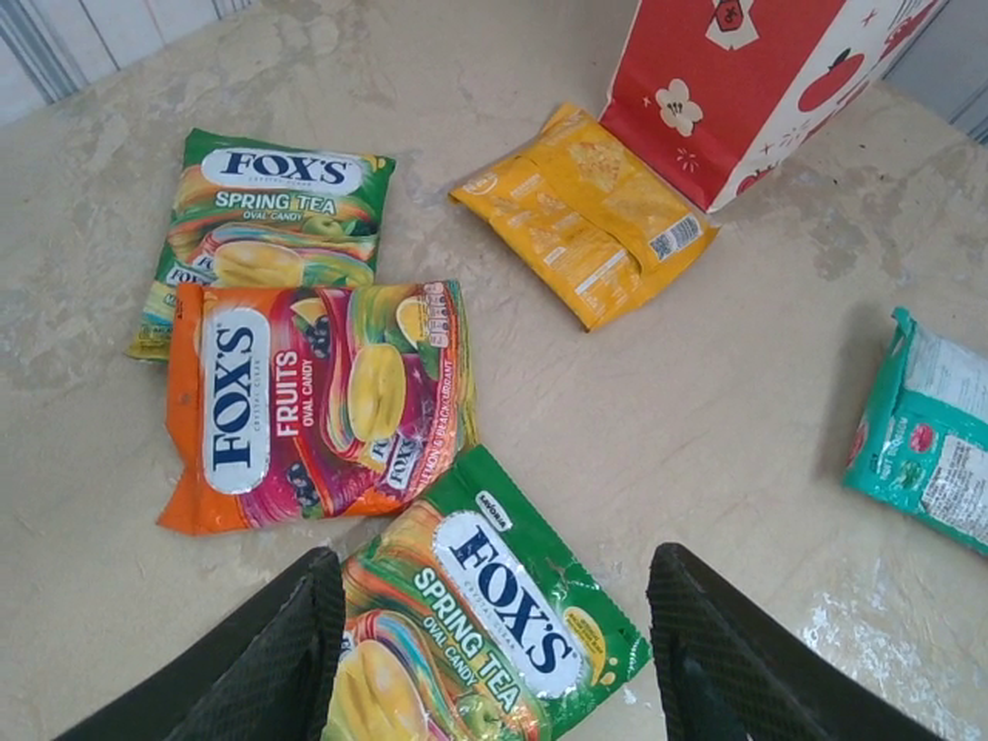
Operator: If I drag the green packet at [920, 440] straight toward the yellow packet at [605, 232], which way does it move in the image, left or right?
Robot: left
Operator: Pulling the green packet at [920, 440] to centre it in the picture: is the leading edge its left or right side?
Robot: left
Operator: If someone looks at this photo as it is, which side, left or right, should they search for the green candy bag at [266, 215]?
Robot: left
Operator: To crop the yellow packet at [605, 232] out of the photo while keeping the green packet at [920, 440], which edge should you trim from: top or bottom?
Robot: top
